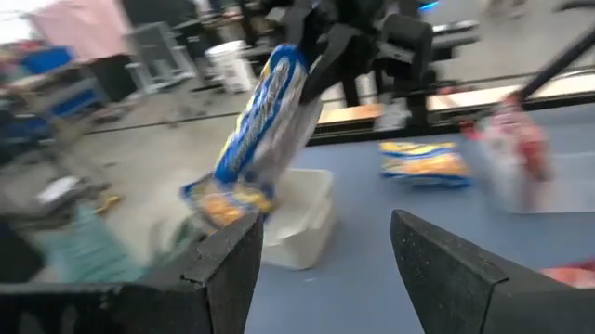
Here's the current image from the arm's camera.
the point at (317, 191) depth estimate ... 47.7 cm
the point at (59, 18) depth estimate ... 411.8 cm
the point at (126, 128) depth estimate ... 410.8 cm
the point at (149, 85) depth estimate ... 345.9 cm
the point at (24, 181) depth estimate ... 326.2 cm
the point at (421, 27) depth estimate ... 23.8 cm
